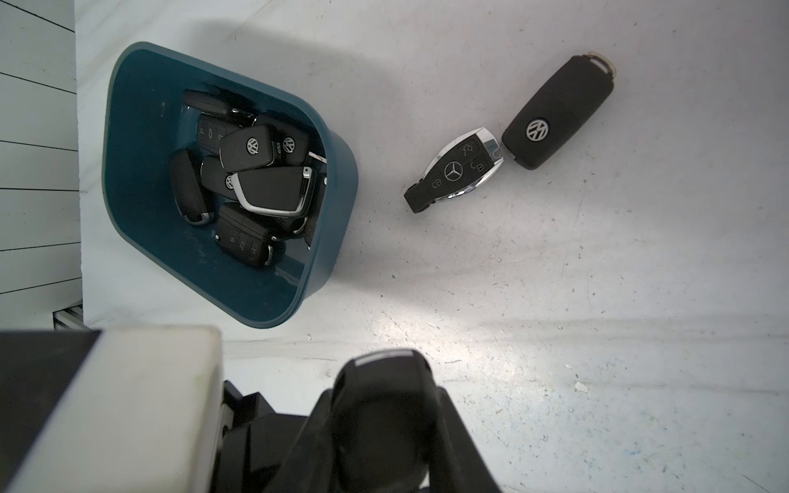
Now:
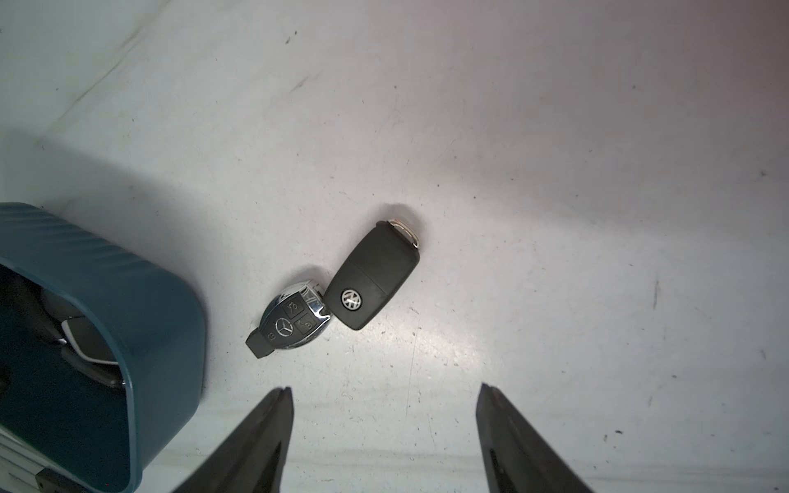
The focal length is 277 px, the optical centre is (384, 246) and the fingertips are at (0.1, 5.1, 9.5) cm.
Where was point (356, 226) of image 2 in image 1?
[540, 74]
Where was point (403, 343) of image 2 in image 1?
[571, 193]
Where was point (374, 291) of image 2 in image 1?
[564, 118]
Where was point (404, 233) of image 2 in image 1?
[599, 65]
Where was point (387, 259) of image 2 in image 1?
[581, 88]
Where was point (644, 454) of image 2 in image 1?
out of view
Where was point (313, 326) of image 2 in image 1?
[485, 168]
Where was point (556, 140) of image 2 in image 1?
out of view
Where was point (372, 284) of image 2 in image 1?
[563, 111]
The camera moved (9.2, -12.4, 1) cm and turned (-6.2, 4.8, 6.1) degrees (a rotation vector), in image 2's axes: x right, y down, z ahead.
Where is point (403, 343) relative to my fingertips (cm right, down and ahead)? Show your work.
In image 1: (571, 193)
Lens distortion: small
Corrected for the turn = (571, 193) rotated by (6.2, -4.8, -6.1) degrees = (536, 147)
Disparity in y = 147 - 343 = -196 px
Pixels from centre = 147 - 246 = -99 px
Depth = (focal length * move down - pixels from centre * move ahead) / disparity = (277 * (-12.4) - (-99) * 1) / (-196) = (-3434.8 - (-99)) / (-196) = -3335.8 / (-196) = 17.0 cm
Right of the camera: about 1.2 cm
Down from the camera: about 5.6 cm
Offset = (right, down, depth) - fingertips = (1.2, 5.6, 17.0) - (0.1, 5.1, 9.5) = (1.1, 0.5, 7.5) cm
Between the fingers? no
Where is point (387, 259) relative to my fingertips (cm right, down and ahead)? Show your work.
In image 1: (581, 88)
Lens distortion: small
Corrected for the turn = (581, 88) rotated by (6.2, -4.8, -6.1) degrees = (541, 36)
Disparity in y = 36 - 259 = -223 px
Pixels from centre = 36 - 246 = -210 px
Depth = (focal length * move down - pixels from centre * move ahead) / disparity = (277 * (-12.4) - (-210) * 1) / (-223) = (-3434.8 - (-210)) / (-223) = -3224.8 / (-223) = 14.5 cm
Right of the camera = (x - centre x) * depth / focal length = (387 - 384) * 14.5 / 277 = 0.2 cm
Down from the camera = (y - centre y) * depth / focal length = (259 - 246) * 14.5 / 277 = 0.7 cm
Offset = (right, down, depth) - fingertips = (0.2, 0.7, 14.5) - (0.1, 5.1, 9.5) = (0.1, -4.4, 5.0) cm
Between the fingers? no
